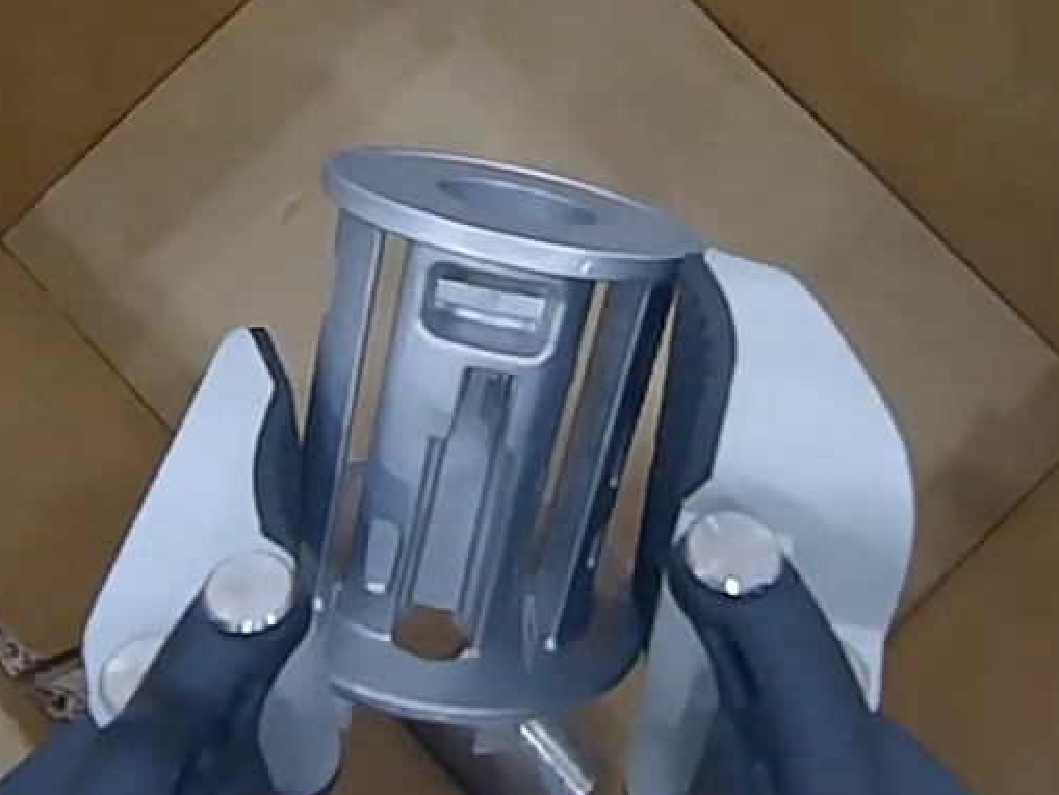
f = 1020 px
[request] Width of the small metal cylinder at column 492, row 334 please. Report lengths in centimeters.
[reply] 3.4 centimeters.
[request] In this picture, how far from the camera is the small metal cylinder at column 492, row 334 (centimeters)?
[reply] 10.2 centimeters.
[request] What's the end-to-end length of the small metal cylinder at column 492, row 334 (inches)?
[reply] 2.4 inches.
